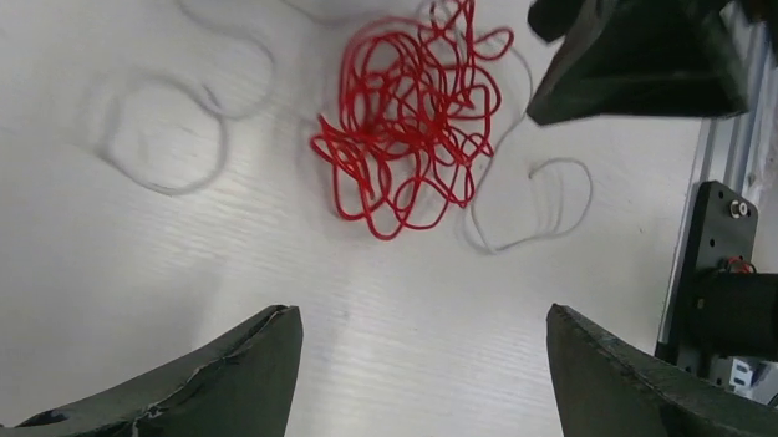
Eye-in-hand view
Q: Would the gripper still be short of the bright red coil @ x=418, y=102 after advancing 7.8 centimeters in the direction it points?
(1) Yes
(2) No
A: (1)
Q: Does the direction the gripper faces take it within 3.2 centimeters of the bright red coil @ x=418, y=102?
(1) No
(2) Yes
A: (1)
